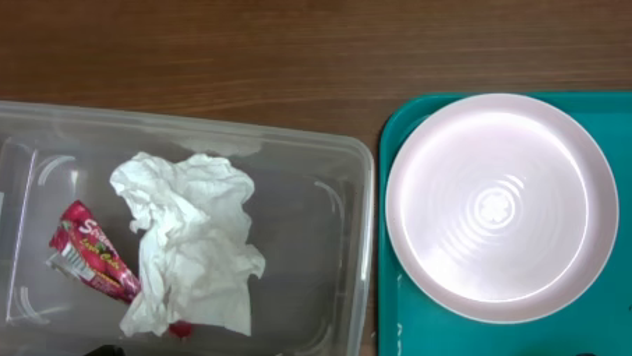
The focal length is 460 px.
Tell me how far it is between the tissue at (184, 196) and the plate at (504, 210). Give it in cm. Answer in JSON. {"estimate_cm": 26.0}
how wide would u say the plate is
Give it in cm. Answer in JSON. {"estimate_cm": 18.8}
